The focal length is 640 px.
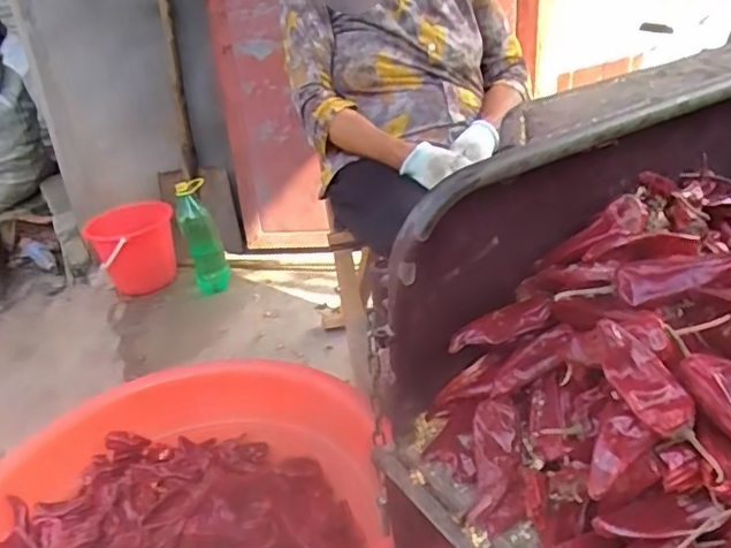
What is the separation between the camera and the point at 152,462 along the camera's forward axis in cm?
96.1

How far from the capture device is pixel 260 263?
1.83 metres

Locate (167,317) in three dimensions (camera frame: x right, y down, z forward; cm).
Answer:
(-50.2, 10.9, 159.7)

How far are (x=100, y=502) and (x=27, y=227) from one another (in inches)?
65.17

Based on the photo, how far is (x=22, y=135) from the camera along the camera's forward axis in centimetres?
219.9

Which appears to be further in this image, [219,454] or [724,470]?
[219,454]

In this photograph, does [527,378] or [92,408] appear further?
[92,408]

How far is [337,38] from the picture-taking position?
1084 millimetres

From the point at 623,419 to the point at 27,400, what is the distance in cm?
121.2

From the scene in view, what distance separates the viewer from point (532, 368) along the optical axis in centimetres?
50.4

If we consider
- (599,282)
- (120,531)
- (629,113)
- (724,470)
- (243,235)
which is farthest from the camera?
(243,235)

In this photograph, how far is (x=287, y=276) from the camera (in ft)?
5.83

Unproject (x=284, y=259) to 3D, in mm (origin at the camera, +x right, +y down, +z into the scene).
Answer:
(-235, -42, 1852)

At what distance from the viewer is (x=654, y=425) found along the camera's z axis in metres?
0.38

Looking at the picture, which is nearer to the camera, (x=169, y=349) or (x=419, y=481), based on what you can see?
(x=419, y=481)

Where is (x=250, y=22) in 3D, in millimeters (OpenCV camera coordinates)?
(-276, -603, 1522)

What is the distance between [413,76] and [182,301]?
0.91 m

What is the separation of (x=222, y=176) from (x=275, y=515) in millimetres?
1224

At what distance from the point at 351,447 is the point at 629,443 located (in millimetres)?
662

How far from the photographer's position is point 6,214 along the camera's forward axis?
2.21 m

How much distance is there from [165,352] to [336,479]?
653mm

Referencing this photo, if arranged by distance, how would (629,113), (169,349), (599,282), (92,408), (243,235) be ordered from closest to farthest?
1. (599,282)
2. (629,113)
3. (92,408)
4. (169,349)
5. (243,235)

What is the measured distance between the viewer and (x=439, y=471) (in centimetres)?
51.2
